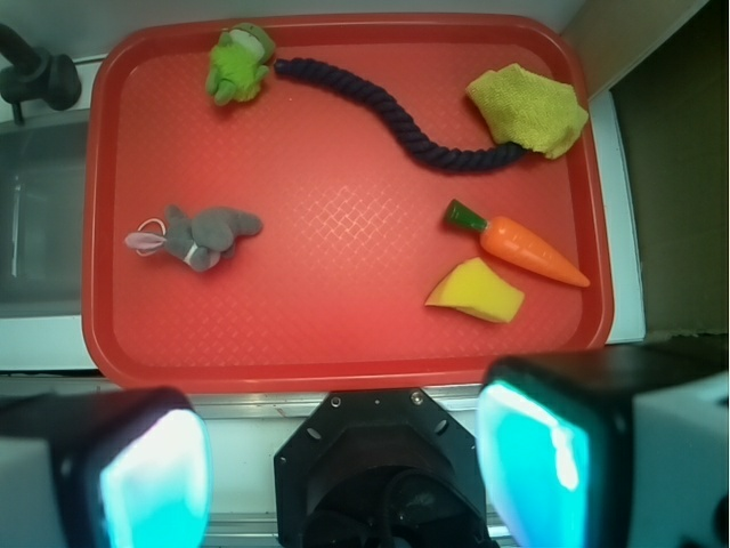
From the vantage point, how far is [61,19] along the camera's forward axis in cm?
28.3

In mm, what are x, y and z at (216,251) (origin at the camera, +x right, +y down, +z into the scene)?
(-98, -21, 281)

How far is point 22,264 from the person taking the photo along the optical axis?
0.32 m

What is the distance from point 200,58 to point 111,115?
0.303 feet

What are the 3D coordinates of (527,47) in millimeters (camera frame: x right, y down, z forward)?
(165, -212, 327)

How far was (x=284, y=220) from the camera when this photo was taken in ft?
1.01

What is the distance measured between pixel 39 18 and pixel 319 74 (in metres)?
0.24

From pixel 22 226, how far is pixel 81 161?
82 millimetres

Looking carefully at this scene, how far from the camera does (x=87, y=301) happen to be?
0.30 meters

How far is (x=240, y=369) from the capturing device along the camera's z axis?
29.6cm

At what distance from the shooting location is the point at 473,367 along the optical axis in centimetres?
28.6

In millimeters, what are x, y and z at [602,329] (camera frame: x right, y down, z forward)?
(204, 40, 289)

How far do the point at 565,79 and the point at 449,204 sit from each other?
0.16m

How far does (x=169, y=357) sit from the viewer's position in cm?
30.0

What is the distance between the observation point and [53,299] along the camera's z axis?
31.7 centimetres

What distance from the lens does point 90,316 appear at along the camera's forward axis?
11.59 inches

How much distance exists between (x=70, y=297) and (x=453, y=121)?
36.7cm

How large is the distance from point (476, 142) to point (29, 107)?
414 mm
